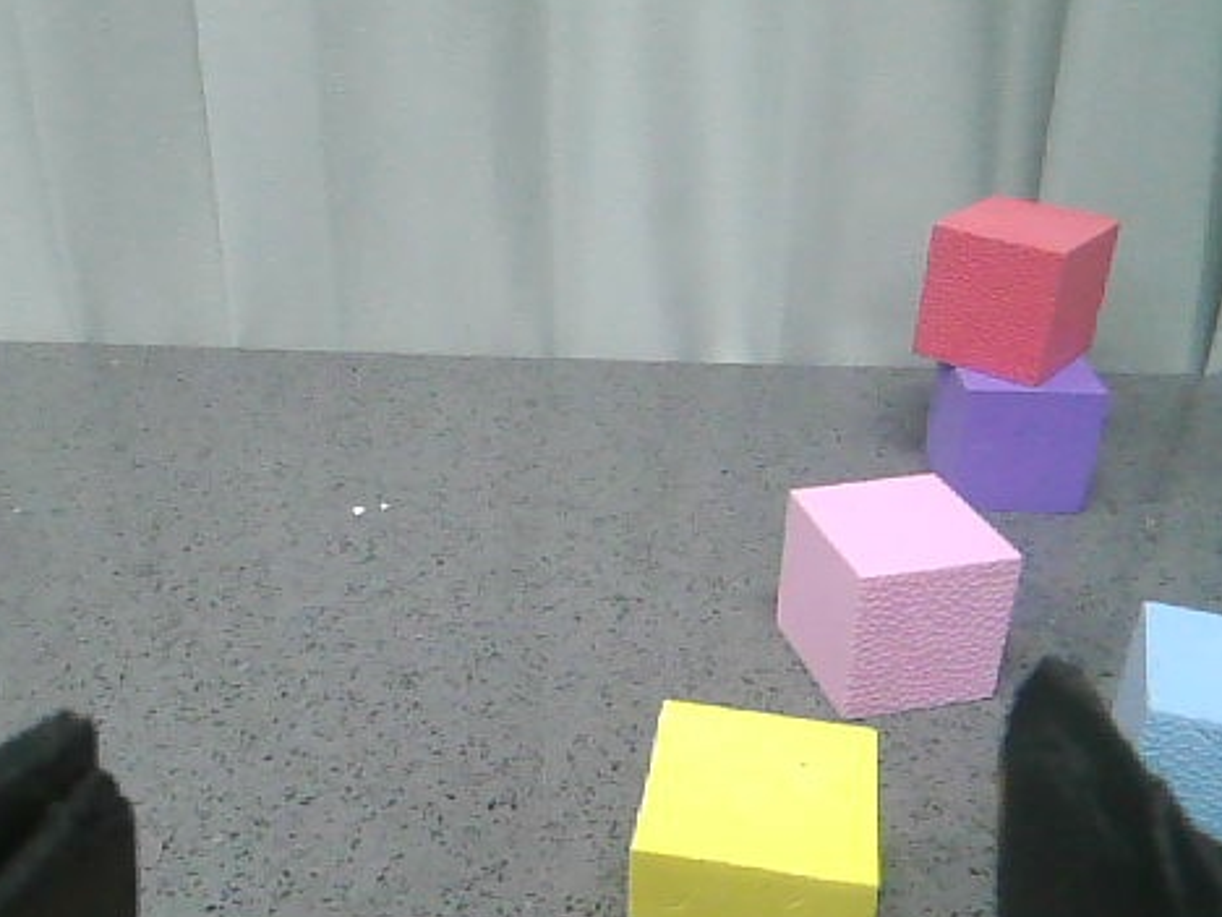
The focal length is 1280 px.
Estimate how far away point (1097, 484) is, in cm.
61.2
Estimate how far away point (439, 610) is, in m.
0.511
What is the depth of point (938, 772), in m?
0.432
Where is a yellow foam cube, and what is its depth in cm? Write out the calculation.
Pixel: (755, 845)
Opposite edges: (631, 860), (877, 896)
Span in pixels = √((877 - 631)² + (896 - 860)²) = 249 px
Actual span ≈ 5.9 cm
Distance from the camera = focal length · actual span / span in pixels = 1280 · 5.9 / 249 = 30.3 cm
